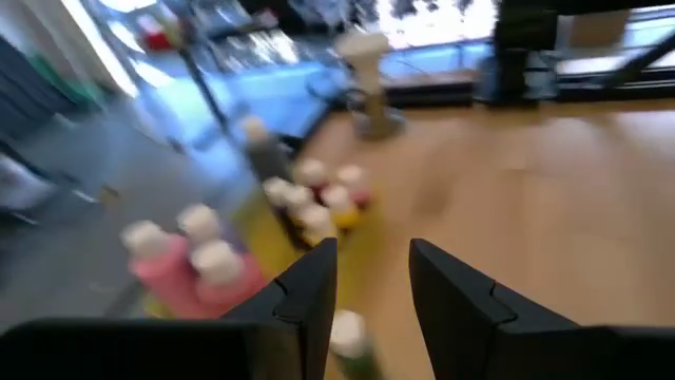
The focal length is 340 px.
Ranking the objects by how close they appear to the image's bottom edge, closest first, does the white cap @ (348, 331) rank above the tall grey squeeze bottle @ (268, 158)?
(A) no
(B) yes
(B) yes
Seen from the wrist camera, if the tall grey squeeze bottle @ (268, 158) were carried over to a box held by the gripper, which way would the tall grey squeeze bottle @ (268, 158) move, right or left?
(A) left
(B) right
(B) right
